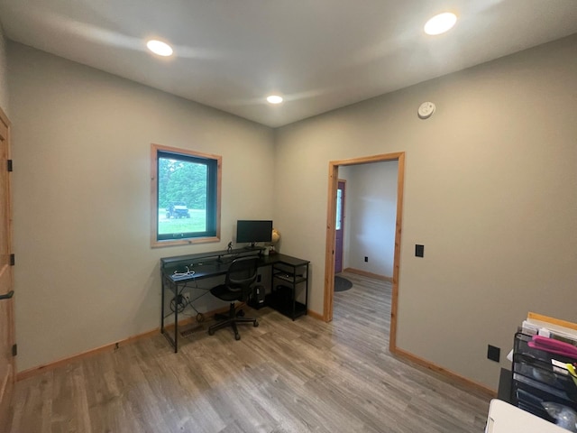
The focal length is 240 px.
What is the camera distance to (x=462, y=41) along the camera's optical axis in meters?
1.80

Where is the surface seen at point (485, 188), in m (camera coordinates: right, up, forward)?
(1.69, 0.24, 2.06)

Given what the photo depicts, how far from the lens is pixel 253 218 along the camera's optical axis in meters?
3.82

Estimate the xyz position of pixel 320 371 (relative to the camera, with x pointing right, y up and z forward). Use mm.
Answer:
(310, -1500, 2328)

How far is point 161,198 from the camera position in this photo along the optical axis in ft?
9.53

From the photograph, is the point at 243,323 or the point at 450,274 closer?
the point at 450,274

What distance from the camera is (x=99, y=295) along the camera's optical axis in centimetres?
246

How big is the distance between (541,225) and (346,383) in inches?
80.4

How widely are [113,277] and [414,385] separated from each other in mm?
3130

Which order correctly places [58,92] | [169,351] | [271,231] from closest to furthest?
[58,92] < [169,351] < [271,231]

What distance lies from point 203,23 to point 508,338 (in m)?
3.40

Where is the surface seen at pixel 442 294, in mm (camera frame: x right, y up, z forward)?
(1486, -754, 2320)

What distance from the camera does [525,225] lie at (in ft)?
6.21

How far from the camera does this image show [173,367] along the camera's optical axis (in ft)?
7.61

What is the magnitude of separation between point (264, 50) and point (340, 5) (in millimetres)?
700

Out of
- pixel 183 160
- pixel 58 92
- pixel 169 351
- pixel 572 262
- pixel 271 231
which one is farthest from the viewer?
pixel 271 231

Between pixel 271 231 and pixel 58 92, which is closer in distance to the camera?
pixel 58 92

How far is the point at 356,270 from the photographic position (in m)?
5.80

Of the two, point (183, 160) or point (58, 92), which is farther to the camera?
point (183, 160)

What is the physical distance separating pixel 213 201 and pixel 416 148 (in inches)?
102

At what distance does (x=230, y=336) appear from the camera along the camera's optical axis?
2877mm

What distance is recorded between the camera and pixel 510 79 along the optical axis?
1940 millimetres

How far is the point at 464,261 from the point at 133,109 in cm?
363
